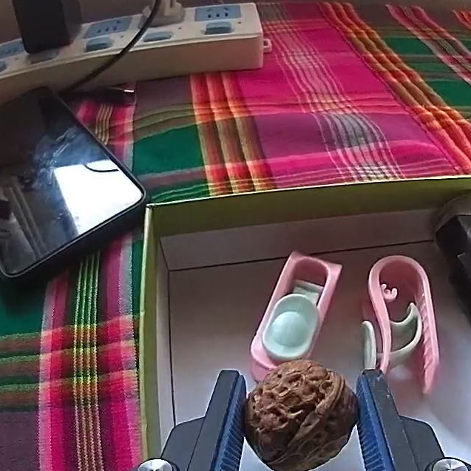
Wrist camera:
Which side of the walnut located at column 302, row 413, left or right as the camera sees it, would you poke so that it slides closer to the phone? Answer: right
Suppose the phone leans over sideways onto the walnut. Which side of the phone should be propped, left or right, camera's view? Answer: right
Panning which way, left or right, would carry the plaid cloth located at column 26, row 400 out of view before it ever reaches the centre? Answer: right
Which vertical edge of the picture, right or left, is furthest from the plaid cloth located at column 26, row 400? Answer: right
